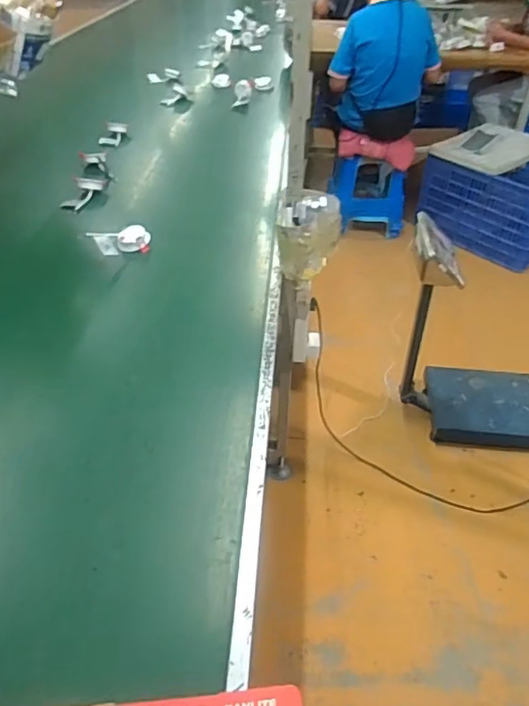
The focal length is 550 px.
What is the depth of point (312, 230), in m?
1.084
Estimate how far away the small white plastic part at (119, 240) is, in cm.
121.5
